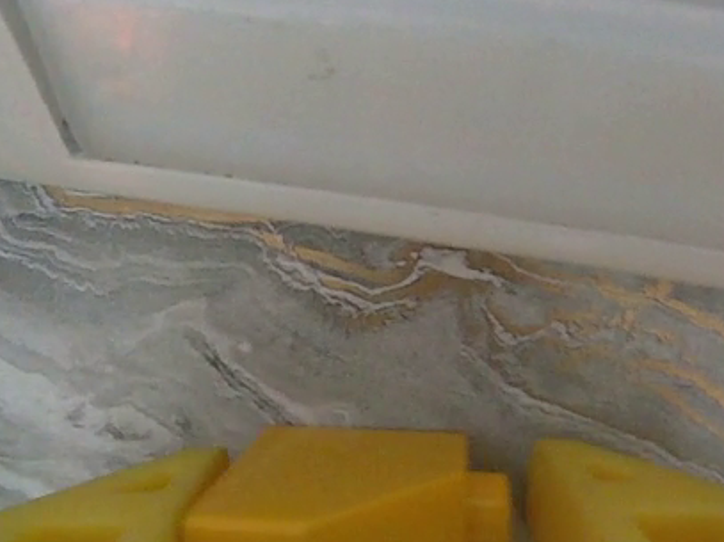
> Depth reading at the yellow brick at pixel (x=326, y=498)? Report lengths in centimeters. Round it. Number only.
8
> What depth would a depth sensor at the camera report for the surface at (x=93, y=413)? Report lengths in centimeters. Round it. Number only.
11
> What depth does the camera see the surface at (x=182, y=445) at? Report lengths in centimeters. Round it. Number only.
11
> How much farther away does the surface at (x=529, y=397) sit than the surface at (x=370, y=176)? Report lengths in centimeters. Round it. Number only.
4
